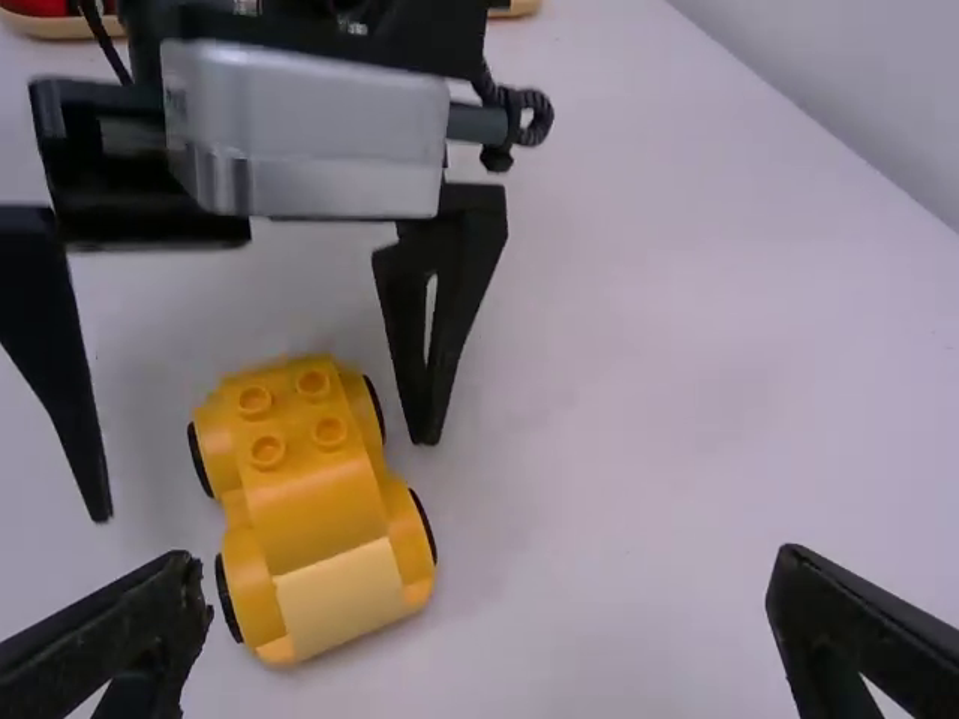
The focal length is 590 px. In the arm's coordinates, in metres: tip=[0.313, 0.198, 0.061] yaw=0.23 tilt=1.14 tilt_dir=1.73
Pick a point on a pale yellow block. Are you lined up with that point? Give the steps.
Pale yellow block: pixel (340, 598)
Going straight down, the gripper lands at: (441, 697)
Gap right in the image ≈ -0.030 m
Gap up in the image ≈ 0.018 m
Image right, in the arm's axes = (cos(yaw), sin(yaw)) = (cos(0.23), sin(0.23)) = (0.974, 0.228)
Image up, in the arm's axes = (-sin(yaw), cos(yaw)) = (-0.228, 0.974)
Move = gap right × image right + gap up × image up = -0.030 × (0.974, 0.228) + 0.018 × (-0.228, 0.974) = (-0.033, 0.011) m
Goal = tip + move = (0.313, 0.198) + (-0.033, 0.011) = (0.280, 0.209) m
Distance to move = √((-0.033)² + 0.011²) = 0.035 m
Lined up (within 0.02 m)? 0.035 ≥ 0.02, so no
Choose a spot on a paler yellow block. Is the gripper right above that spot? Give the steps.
Paler yellow block: pixel (327, 557)
Going straight down, the gripper lands at: (441, 697)
Gap right in the image ≈ -0.034 m
Gap up in the image ≈ 0.025 m
Image right, in the arm's axes = (cos(yaw), sin(yaw)) = (cos(0.23), sin(0.23)) = (0.974, 0.228)
Image up, in the arm's axes = (-sin(yaw), cos(yaw)) = (-0.228, 0.974)
Move = gap right × image right + gap up × image up = -0.034 × (0.974, 0.228) + 0.025 × (-0.228, 0.974) = (-0.039, 0.017) m
Goal = tip + move = (0.313, 0.198) + (-0.039, 0.017) = (0.274, 0.215) m
Distance to move = √((-0.039)² + 0.017²) = 0.043 m
Lined up (within 0.02 m)? 0.043 ≥ 0.02, so no
